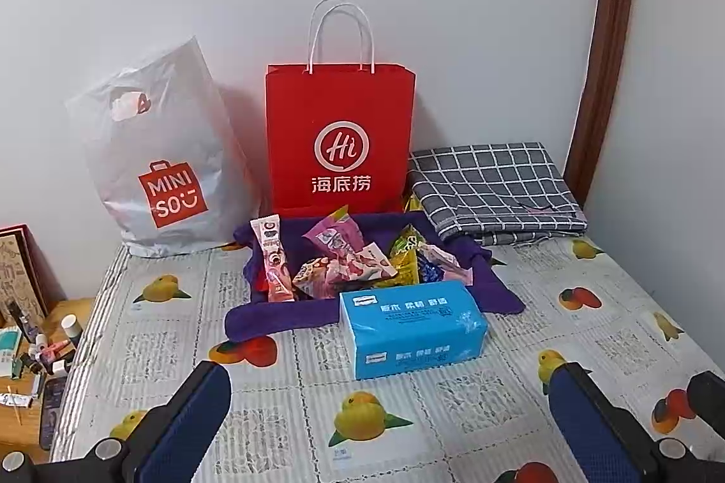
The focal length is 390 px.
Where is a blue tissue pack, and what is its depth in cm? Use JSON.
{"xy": [412, 328], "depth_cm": 41.4}
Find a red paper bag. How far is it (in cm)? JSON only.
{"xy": [340, 136], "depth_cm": 57.9}
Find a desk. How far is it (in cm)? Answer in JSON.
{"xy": [396, 449], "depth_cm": 34.8}
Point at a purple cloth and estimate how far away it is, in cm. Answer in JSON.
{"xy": [281, 315], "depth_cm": 46.1}
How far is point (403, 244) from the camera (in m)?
0.584
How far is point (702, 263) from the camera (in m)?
0.581
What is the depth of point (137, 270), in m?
0.531
